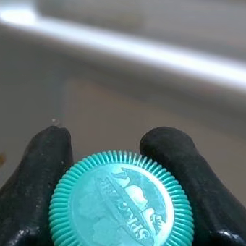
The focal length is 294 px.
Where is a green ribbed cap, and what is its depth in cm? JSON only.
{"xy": [121, 224], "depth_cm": 6.2}
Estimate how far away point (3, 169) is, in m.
0.318
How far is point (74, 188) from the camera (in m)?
0.066
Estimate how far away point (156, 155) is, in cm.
8.1
